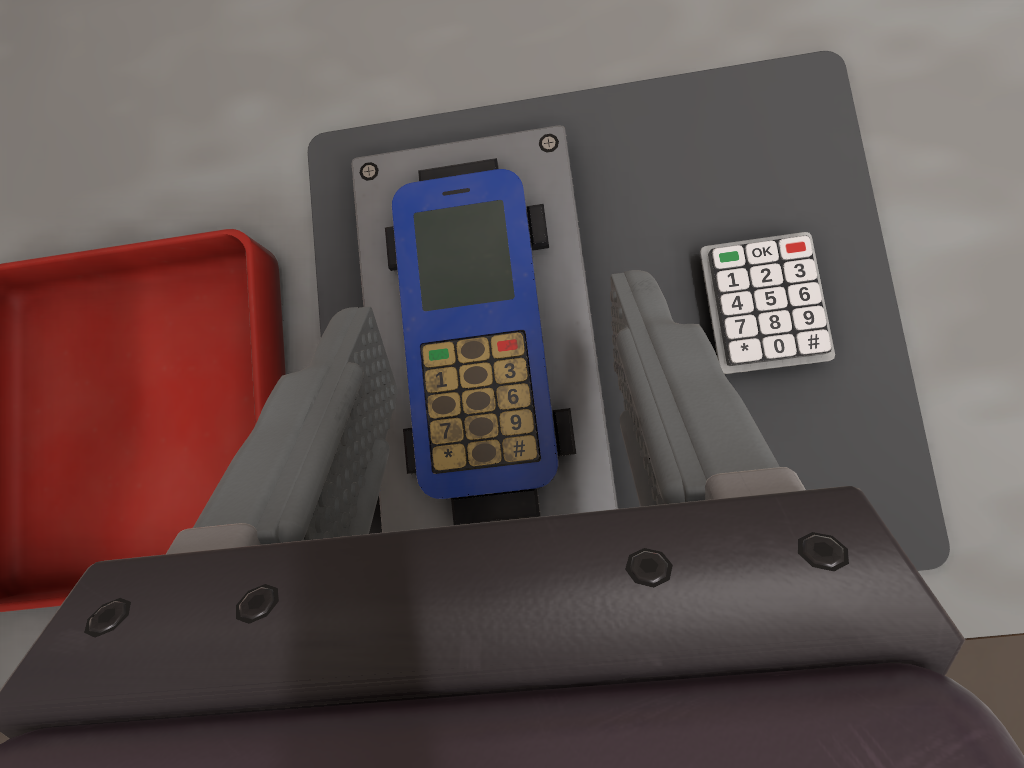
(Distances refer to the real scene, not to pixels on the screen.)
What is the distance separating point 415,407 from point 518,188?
0.084 m

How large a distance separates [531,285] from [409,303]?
42 mm

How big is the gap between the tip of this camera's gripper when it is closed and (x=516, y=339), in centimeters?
3.8

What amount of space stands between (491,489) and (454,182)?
0.351 ft

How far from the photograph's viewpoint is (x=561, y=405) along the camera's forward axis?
0.203 metres

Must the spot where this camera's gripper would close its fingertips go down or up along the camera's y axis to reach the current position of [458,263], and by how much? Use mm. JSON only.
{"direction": "up", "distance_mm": 29}

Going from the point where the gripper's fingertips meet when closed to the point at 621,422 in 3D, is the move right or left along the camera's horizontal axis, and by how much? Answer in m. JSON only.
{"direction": "right", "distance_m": 0.029}

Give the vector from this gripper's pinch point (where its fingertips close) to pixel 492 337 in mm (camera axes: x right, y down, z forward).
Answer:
(-3, -3, 38)

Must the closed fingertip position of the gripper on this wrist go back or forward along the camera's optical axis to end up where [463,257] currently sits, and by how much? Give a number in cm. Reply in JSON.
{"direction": "forward", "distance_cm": 4.4}

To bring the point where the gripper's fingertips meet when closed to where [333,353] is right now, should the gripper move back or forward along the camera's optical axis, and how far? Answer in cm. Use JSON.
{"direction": "back", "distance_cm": 2.5}

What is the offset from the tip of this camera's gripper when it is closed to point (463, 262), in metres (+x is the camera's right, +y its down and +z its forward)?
(-0.013, -0.029, 0.044)

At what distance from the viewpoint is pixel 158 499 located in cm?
22.4

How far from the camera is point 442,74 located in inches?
9.49

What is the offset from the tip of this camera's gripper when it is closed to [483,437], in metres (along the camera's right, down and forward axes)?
(-0.005, 0.030, 0.034)

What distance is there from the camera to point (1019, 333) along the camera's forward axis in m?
0.208

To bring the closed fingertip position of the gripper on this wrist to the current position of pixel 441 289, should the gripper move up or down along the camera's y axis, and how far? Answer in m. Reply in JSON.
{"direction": "up", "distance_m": 0.020}

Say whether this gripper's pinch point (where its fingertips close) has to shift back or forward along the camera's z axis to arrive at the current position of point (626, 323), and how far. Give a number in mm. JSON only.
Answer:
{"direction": "back", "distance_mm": 30}

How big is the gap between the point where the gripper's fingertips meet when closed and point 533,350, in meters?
0.039

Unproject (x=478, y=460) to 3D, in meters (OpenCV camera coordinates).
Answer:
(-0.011, 0.025, 0.186)

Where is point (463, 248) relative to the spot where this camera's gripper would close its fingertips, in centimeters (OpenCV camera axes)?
(-1.3, -3.4, 4.4)
